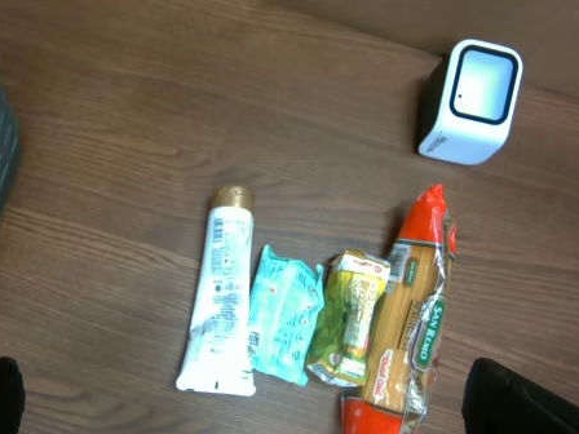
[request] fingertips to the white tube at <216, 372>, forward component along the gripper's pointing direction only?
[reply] Around 236 mm forward.
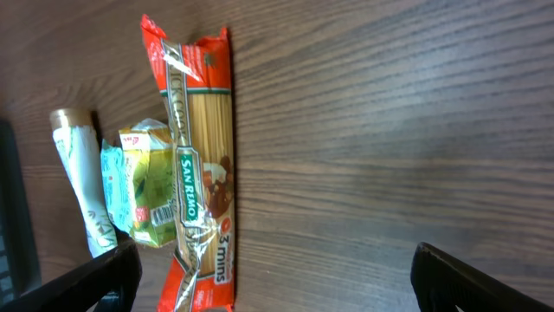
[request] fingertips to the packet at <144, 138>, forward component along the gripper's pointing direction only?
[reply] Around 196 mm forward.
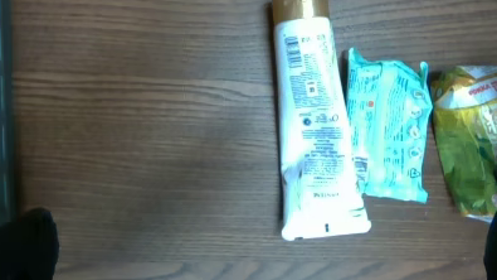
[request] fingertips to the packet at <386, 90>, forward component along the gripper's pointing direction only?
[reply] Around 248 mm forward.
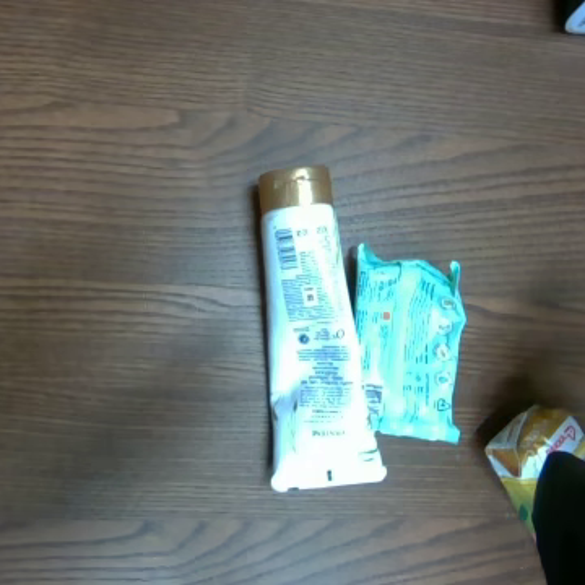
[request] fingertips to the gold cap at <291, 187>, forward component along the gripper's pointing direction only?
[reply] Around 257 mm forward.
